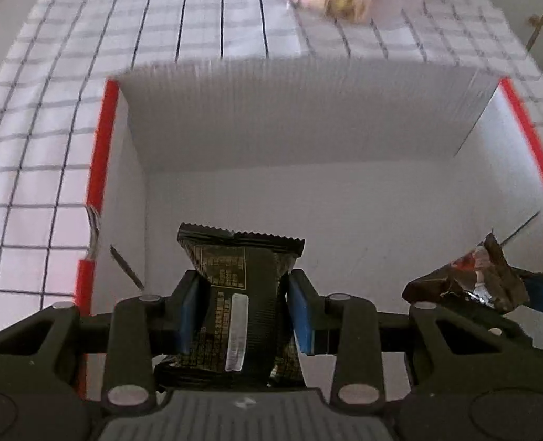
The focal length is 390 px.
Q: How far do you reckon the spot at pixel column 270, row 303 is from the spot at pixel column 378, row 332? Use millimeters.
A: 51 mm
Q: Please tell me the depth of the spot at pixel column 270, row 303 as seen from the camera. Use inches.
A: 5.1 in
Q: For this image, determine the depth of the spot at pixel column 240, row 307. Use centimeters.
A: 12.7 cm
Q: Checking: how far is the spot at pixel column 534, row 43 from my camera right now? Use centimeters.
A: 68.0 cm
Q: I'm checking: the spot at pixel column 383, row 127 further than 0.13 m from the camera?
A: Yes
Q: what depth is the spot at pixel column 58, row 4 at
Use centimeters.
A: 40.0 cm
